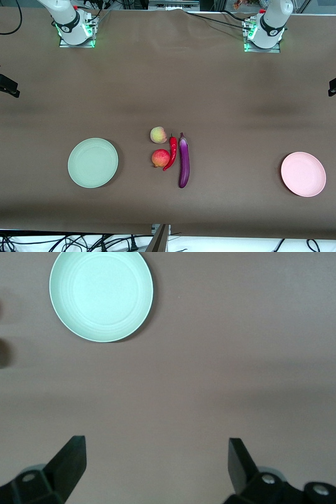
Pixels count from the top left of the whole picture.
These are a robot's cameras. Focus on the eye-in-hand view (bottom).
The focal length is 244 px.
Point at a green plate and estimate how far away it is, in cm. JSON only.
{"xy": [102, 286], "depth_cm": 54.3}
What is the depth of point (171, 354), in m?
0.56
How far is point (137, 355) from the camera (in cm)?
56.7
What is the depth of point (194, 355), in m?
0.56
